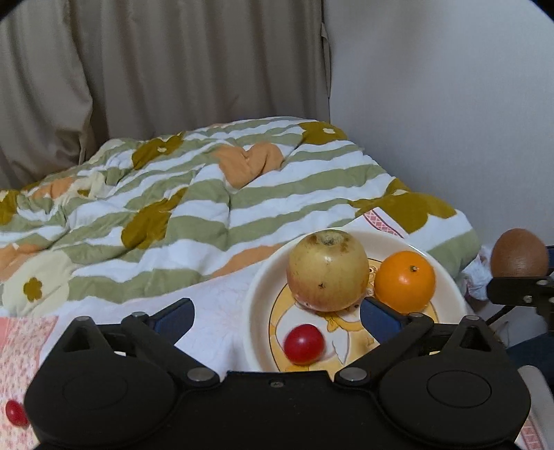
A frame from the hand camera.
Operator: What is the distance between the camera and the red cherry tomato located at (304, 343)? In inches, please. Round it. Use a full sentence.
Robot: In this image, the depth of the red cherry tomato located at (304, 343) is roughly 7 in.
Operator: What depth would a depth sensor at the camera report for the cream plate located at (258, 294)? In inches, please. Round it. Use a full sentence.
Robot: The camera sees the cream plate located at (258, 294) at a depth of 9 in.
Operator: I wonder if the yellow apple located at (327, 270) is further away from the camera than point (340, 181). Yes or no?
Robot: no
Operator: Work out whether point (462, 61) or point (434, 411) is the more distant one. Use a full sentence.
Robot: Between point (462, 61) and point (434, 411), the greater distance from the camera belongs to point (462, 61).
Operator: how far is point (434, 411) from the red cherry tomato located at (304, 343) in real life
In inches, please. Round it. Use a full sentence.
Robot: The estimated distance from point (434, 411) to the red cherry tomato located at (304, 343) is 6 in.
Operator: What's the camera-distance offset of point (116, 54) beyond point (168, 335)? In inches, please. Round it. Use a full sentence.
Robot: From the camera, point (116, 54) is more distant than point (168, 335) by 24 in.
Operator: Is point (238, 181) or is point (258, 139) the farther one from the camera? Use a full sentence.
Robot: Comparing how far point (238, 181) and point (258, 139) are from the camera, the farther is point (258, 139).
